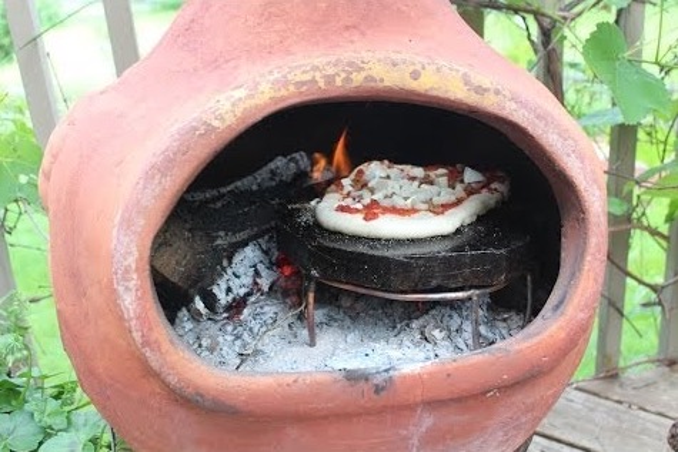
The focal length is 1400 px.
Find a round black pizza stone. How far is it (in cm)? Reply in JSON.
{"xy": [408, 257], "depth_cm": 129.8}
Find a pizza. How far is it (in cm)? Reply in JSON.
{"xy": [408, 200], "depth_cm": 138.5}
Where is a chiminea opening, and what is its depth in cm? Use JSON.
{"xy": [271, 255], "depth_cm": 147.9}
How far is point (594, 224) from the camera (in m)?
1.269
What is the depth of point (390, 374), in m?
1.201
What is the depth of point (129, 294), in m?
1.155
